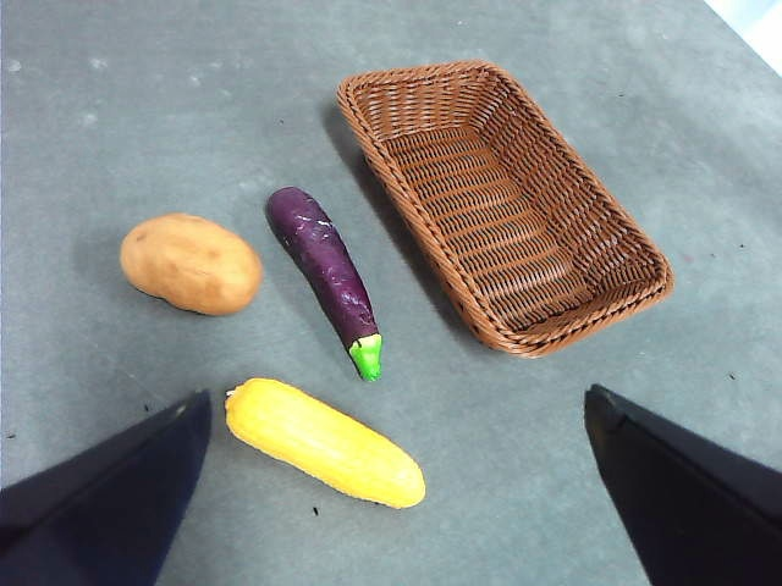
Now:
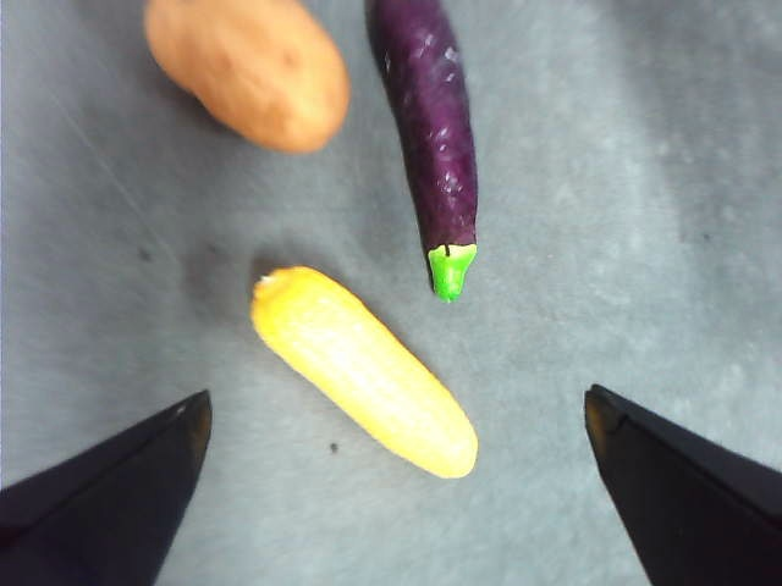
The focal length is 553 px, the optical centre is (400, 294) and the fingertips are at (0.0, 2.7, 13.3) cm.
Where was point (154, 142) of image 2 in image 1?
[141, 334]
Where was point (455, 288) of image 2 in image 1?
[374, 369]
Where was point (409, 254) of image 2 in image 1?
[338, 358]
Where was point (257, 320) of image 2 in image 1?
[229, 422]
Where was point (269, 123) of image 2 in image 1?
[209, 295]
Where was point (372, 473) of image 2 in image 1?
[351, 523]
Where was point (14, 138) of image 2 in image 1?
[48, 356]
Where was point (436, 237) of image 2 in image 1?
[349, 337]
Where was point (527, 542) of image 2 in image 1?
[500, 551]
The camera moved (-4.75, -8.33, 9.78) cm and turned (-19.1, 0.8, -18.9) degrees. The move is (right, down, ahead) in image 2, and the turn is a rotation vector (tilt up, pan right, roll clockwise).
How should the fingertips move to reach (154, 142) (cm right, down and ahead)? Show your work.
In image 1: (141, 334)
Lens distortion: small
With the camera's turn undone = (141, 334) rotated by (19.1, -0.8, 18.9) degrees = (149, 54)
Parallax in y = 54 - 142 = -88 px
Pixels from centre = 54 - 294 = -240 px
Depth = (focal length × move down - pixels from centre × move ahead) / parallax = (553 × (-8.33) - (-240) × 9.78) / (-88) = (-4606.49 - (-2347.2)) / (-88) = -2259.29 / (-88) = 25.7 cm
Right of the camera = (x - centre x) × depth / focal length = (154 - 400) × 25.7 / 553 = -11.4 cm
Down from the camera = (y - centre y) × depth / focal length = (142 - 294) × 25.7 / 553 = -7.1 cm
Offset = (right, down, depth) - fingertips = (-11.4, -7.1, 25.7) - (0.0, 2.7, 13.3) = (-11.4, -9.8, 12.4) cm
Between the fingers? no
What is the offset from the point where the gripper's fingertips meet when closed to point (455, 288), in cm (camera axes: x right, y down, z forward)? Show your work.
In image 1: (374, 369)
Lens distortion: small
With the camera's turn undone = (374, 369) rotated by (19.1, -0.8, 18.9) degrees = (373, 172)
Parallax in y = 172 - 288 = -116 px
Pixels from centre = 172 - 294 = -122 px
Depth = (focal length × move down - pixels from centre × move ahead) / parallax = (553 × (-8.33) - (-122) × 9.78) / (-116) = (-4606.49 - (-1193.16)) / (-116) = -3413.33 / (-116) = 29.4 cm
Right of the camera = (x - centre x) × depth / focal length = (455 - 400) × 29.4 / 553 = 2.9 cm
Down from the camera = (y - centre y) × depth / focal length = (288 - 294) × 29.4 / 553 = -0.3 cm
Offset = (right, down, depth) - fingertips = (2.9, -0.3, 29.4) - (0.0, 2.7, 13.3) = (2.9, -3.0, 16.1) cm
Between the fingers? no
